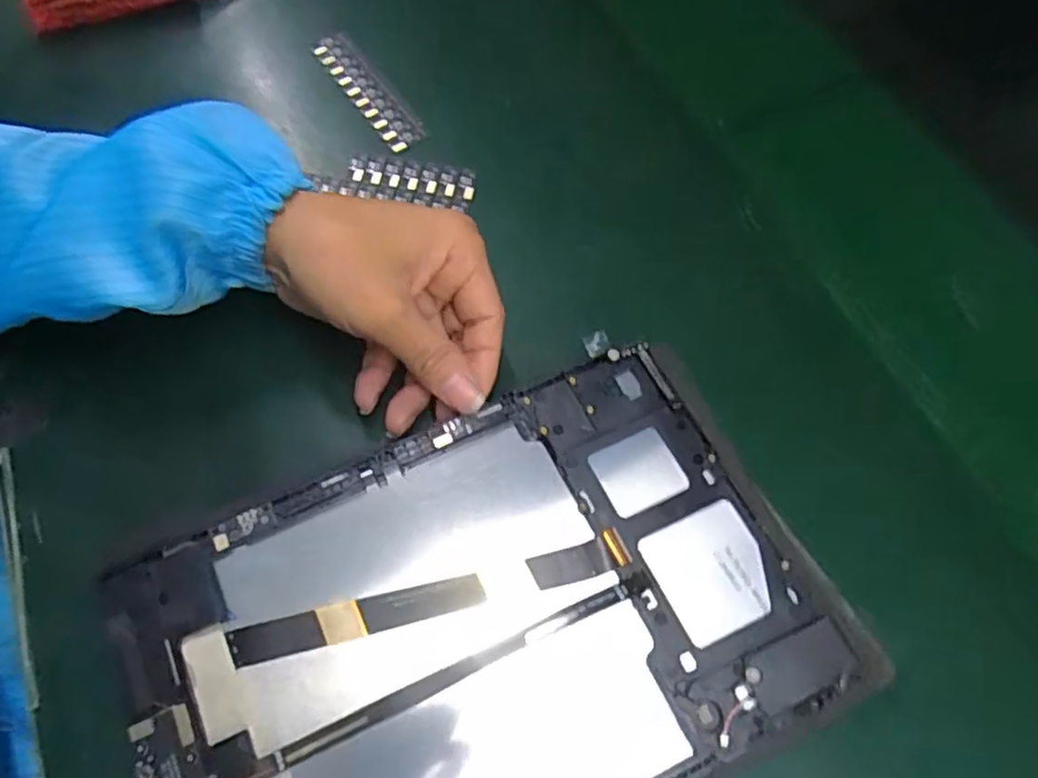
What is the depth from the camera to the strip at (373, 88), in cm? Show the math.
Edges: (323, 38), (413, 146)
Actual size across the line of sight ≈ 8.1 cm
Apparent size = √((413 - 323)² + (146 - 38)²) = 141 px
Focal length ≈ 700 px
Depth = focal length · actual size / apparent size = 700 · 8.1 / 141 = 40.2 cm
